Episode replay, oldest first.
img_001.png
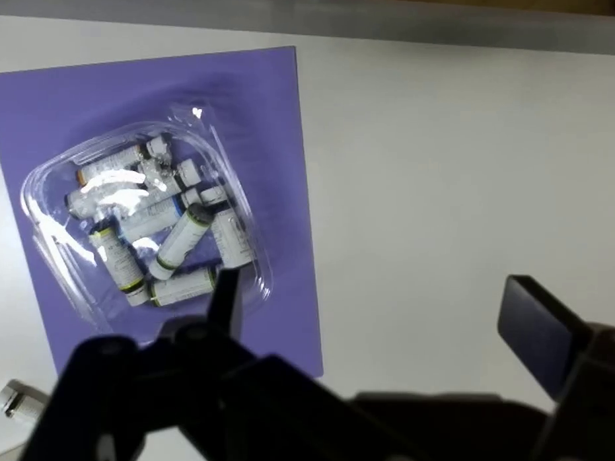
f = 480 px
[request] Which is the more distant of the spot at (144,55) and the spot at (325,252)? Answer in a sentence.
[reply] The spot at (325,252) is deeper.
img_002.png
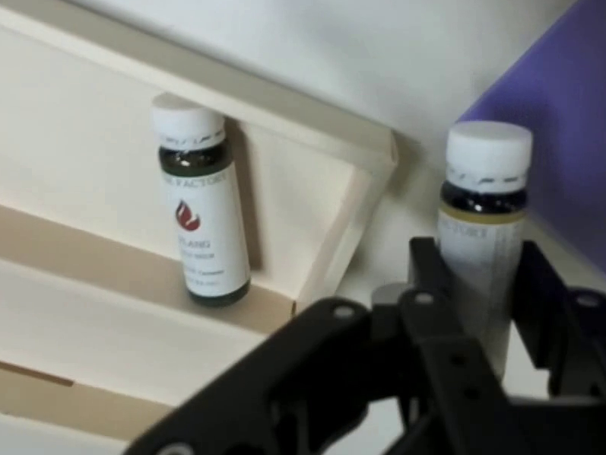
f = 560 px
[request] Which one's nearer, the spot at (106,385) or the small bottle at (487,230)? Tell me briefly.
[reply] Going with the small bottle at (487,230).
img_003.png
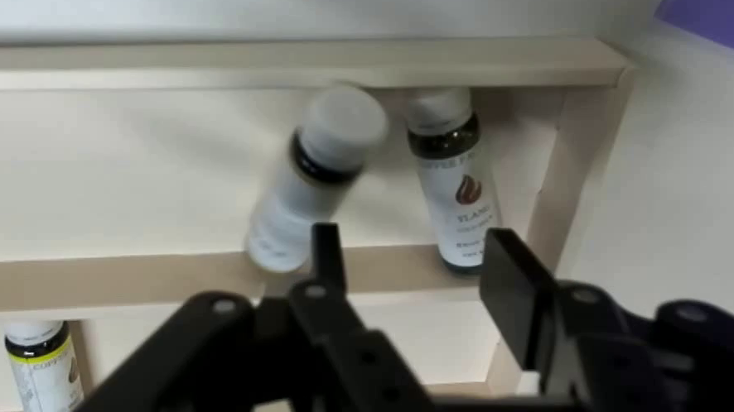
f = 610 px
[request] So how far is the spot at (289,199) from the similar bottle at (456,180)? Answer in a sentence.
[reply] They're about 5.6 cm apart.
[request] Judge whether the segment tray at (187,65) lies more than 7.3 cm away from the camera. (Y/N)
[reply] Y
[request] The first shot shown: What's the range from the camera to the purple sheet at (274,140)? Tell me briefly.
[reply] Close to 43.5 cm.
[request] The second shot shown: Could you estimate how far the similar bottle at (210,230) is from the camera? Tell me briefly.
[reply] Maybe 19.6 cm.
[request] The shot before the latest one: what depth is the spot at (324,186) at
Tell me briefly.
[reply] Estimated at 20.8 cm.
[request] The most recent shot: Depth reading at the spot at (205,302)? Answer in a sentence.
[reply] The camera is 11.6 cm from the spot at (205,302).
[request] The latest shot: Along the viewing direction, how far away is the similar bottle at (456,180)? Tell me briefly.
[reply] About 20.1 cm.
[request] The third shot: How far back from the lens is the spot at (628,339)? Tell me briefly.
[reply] Roughly 10.9 cm from the viewpoint.
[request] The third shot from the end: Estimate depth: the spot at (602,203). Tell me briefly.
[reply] Depth: 51.7 cm.
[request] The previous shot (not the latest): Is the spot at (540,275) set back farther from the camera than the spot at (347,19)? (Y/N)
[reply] N
